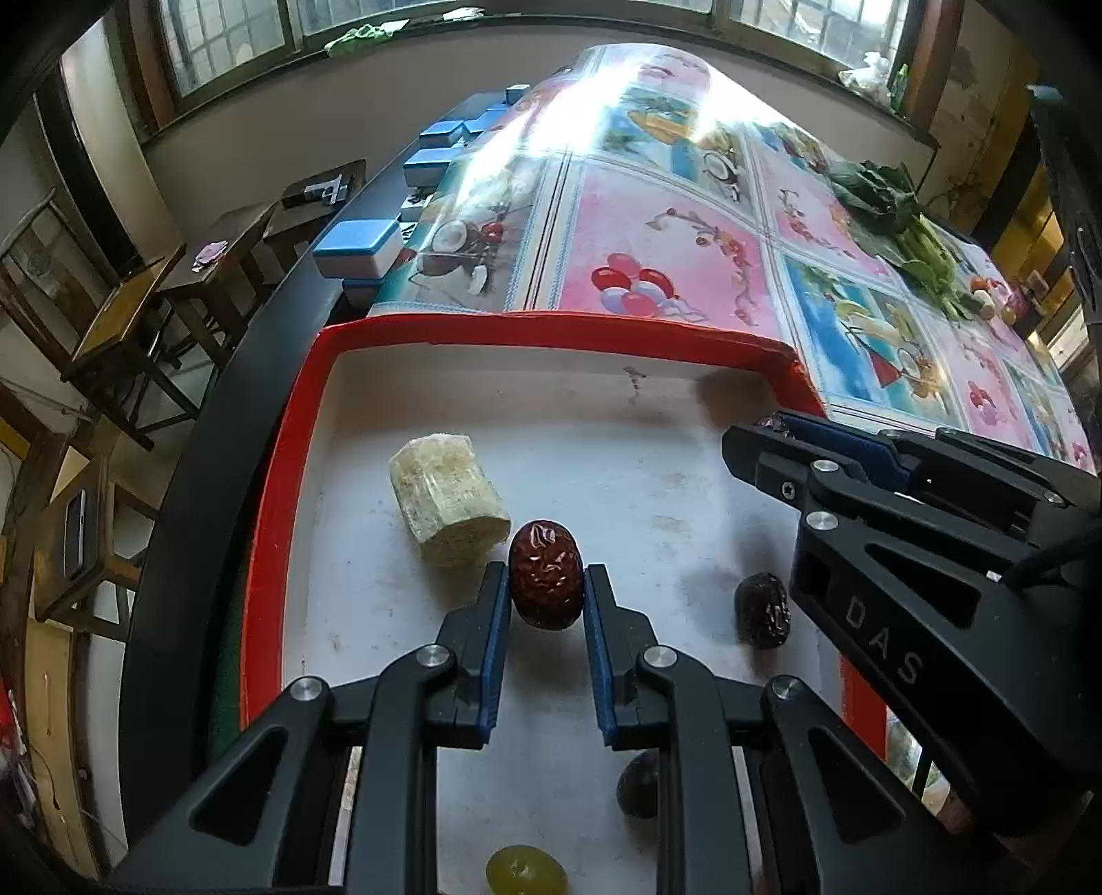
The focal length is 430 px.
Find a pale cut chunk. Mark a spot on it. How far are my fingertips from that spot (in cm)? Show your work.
Where the fingertips would meet: at (545, 575), depth ≈ 13.1 cm
Pale cut chunk: at (448, 500), depth ≈ 12.0 cm
Forward = object depth - fingertip depth = 12.0 - 13.1 = -1.1 cm
Right of the fingertips ≈ -2.8 cm
Down from the fingertips ≈ -2.5 cm
Straight-line distance = √(forward² + right² + down²) = √((-1.1)² + (-2.8)² + (-2.5)²) = 3.9 cm
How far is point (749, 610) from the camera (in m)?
0.12
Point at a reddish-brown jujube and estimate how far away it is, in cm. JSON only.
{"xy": [546, 584], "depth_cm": 11.1}
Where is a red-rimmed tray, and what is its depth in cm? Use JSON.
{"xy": [276, 496], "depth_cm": 12.1}
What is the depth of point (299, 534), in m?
0.13
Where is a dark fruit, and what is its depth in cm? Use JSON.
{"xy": [638, 791], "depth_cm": 9.2}
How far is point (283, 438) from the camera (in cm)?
12.6
